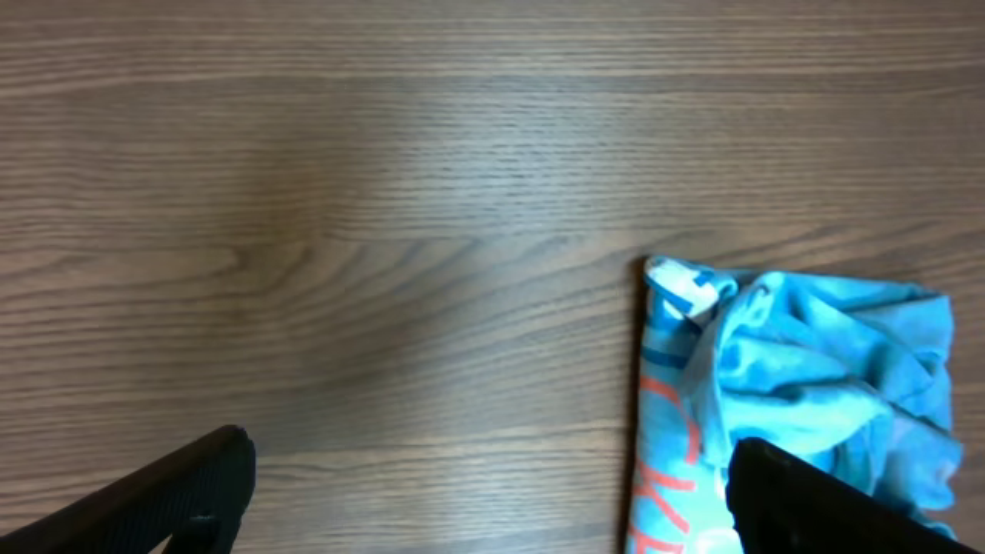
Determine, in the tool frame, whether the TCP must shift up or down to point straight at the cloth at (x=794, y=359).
Move the gripper down.
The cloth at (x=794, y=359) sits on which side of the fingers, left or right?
That's right.
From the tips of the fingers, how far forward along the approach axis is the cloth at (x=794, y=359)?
0.16 m from the fingertips.
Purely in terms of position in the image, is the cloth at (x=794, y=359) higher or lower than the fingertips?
The cloth at (x=794, y=359) is higher in the image.
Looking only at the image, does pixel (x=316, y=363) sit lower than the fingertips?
No.
